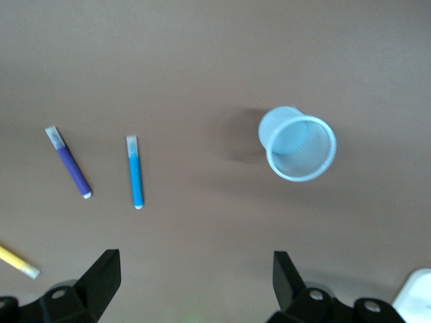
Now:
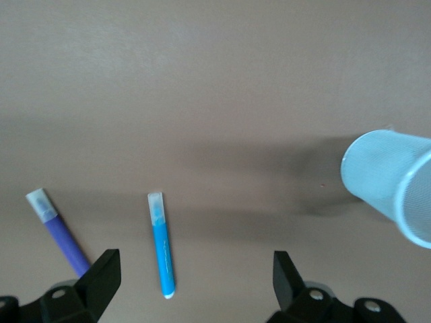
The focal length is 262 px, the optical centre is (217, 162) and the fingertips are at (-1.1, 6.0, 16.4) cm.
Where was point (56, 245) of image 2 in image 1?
[64, 167]
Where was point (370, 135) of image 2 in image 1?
[276, 109]
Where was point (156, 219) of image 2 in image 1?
[131, 153]
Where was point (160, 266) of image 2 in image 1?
[133, 186]
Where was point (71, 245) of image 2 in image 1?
[74, 169]
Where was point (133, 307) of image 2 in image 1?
[114, 213]
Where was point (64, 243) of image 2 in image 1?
[70, 167]
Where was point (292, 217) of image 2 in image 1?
[224, 161]
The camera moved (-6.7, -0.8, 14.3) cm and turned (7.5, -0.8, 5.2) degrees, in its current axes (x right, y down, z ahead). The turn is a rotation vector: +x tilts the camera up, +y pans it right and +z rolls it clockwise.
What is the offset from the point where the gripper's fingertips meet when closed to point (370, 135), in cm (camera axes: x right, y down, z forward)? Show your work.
Match in image 1: (276, 109)
Lens distortion: small
With the camera's turn undone = (276, 109) rotated by (-7.5, 0.8, -5.2) degrees = (275, 139)
Parallax in x = 275 − 370 = -95 px
Pixels from centre = 275 − 217 = 58 px
Depth = (focal length × move right − pixels from centre × move ahead) / parallax = (262 × (-6.7) − 58 × 14.3) / (-95) = (-1755.4 − 829.4) / (-95) = -2584.8 / (-95) = 27.2 cm
Right of the camera ≈ 16.1 cm
Down from the camera ≈ -2.9 cm
From the fingertips = (right, down, depth) − fingertips = (16.1, -2.9, 27.2) − (-1.1, 6.0, 16.4) = (17.2, -8.9, 10.8) cm
Would the fingertips close on that exact spot? no
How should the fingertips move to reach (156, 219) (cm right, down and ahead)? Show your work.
Match in image 1: (131, 153)
Lens distortion: small
With the camera's turn undone = (131, 153) rotated by (-7.5, 0.8, -5.2) degrees = (136, 195)
Parallax in y = 195 − 219 = -24 px
Pixels from centre = 195 − 162 = 33 px
Depth = (focal length × move down − pixels from centre × move ahead) / parallax = (262 × (-0.8) − 33 × 14.3) / (-24) = (-209.6 − 471.9) / (-24) = -681.5 / (-24) = 28.4 cm
Right of the camera = (x − centre x) × depth / focal length = (156 − 217) × 28.4 / 262 = -6.6 cm
Down from the camera = (y − centre y) × depth / focal length = (219 − 162) × 28.4 / 262 = 6.2 cm
From the fingertips = (right, down, depth) − fingertips = (-6.6, 6.2, 28.4) − (-1.1, 6.0, 16.4) = (-5.5, 0.2, 12.0) cm
Would the fingertips close on that exact spot? no
